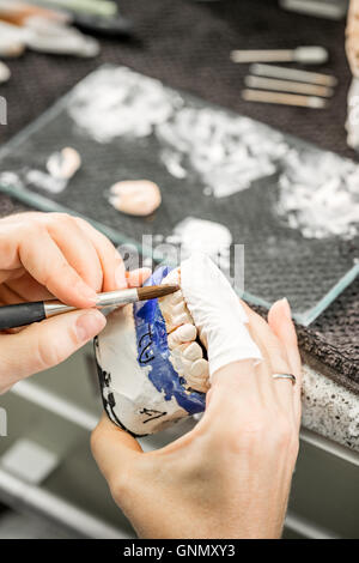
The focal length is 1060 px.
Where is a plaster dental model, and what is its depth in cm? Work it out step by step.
Location: (171, 347)
Endpoints: (114, 422), (224, 278)
Span in the image = sqrt((224 - 114)**2 + (422 - 278)**2) = 181 px
Physical span ~ 6.8 cm
Distance from the camera = focal length * physical span / span in the image = 1060 * 6.8 / 181 = 39.8 cm
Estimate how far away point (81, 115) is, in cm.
54.1
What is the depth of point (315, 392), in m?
0.422
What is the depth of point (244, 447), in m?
0.374
